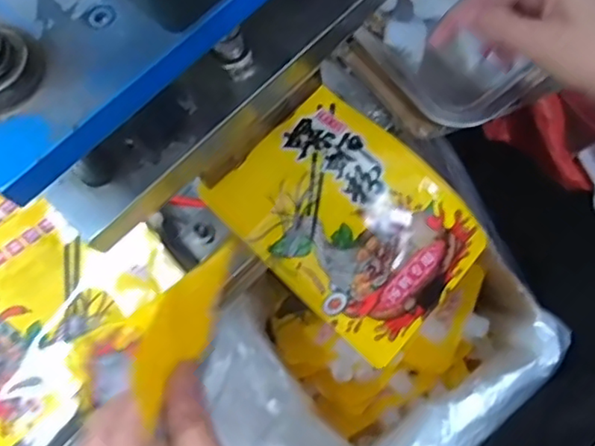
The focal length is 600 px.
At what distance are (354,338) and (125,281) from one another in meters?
0.155

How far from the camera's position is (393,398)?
560 millimetres

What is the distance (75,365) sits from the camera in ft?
1.230

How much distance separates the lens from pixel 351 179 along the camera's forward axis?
0.383 metres

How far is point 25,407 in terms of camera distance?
0.384 meters

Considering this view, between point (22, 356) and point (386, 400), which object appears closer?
point (22, 356)

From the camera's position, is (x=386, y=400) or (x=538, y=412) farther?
(x=386, y=400)

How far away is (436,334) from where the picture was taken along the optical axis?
0.550 m

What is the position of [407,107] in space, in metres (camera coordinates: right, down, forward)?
(0.083, -0.088, 0.446)

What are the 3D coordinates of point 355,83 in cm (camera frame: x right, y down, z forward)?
(4.6, -11.0, 46.6)

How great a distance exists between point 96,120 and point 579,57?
0.271m

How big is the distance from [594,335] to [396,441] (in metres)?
0.198

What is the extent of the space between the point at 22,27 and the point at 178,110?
0.091m

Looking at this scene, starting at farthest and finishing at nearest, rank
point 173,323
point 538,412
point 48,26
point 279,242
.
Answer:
point 538,412 → point 279,242 → point 173,323 → point 48,26

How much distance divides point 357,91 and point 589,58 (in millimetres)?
176

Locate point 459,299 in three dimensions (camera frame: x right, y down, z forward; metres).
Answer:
(0.155, 0.073, 0.564)

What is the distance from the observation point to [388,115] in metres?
0.460

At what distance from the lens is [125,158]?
0.986 feet

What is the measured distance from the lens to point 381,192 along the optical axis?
1.257ft

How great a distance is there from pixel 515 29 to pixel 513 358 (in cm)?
31.1

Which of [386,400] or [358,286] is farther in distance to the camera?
[386,400]

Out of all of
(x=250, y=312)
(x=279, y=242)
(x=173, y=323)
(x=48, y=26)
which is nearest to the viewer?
(x=48, y=26)

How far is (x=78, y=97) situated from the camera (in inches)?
8.40
